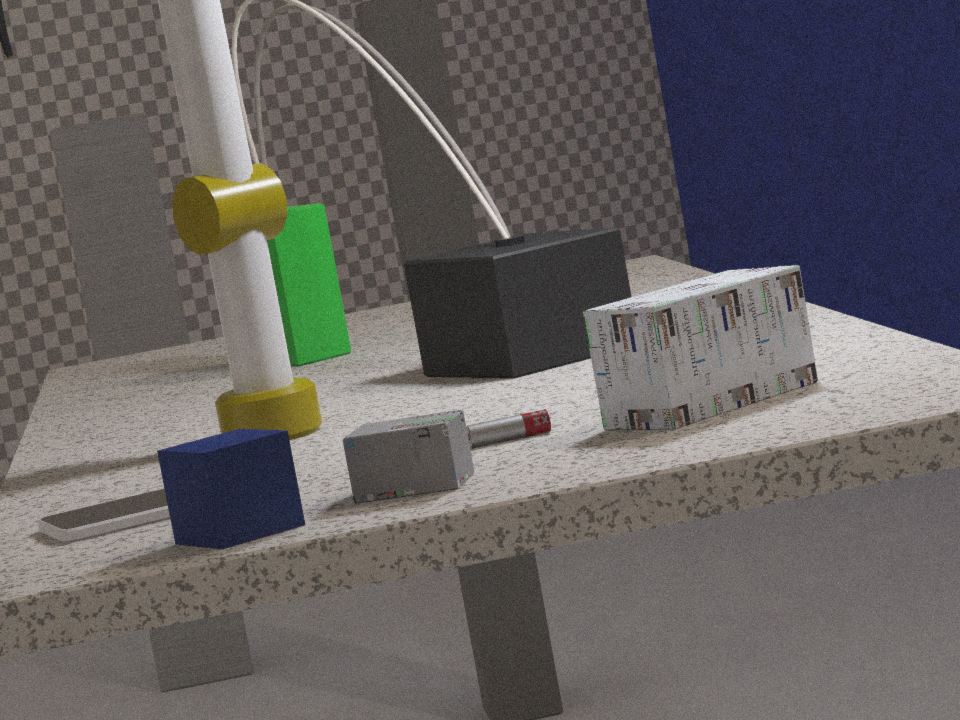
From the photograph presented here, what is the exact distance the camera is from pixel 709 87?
20.007 ft

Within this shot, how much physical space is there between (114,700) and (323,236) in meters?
2.30

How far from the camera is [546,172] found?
6.04 metres

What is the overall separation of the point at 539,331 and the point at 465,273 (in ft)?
0.23

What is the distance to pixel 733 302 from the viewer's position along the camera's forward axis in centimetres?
156.6

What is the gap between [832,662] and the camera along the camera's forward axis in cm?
379.4

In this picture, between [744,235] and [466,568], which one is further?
[744,235]

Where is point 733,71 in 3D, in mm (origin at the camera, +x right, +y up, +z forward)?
(576, 656, 6021)

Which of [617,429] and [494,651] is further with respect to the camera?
[494,651]

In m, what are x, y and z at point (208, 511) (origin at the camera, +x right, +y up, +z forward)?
(-0.144, -0.081, 1.408)

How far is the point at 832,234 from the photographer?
5875mm

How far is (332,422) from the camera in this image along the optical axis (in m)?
1.83

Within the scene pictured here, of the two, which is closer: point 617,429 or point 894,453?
point 894,453

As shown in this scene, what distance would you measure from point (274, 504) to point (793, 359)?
357 mm

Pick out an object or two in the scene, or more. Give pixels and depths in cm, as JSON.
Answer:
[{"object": "battery", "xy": [508, 428], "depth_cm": 159.5}, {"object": "cube", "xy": [231, 488], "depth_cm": 140.7}]

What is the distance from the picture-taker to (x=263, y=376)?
70.16 inches

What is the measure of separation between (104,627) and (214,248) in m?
0.44

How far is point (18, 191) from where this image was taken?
17.295 ft
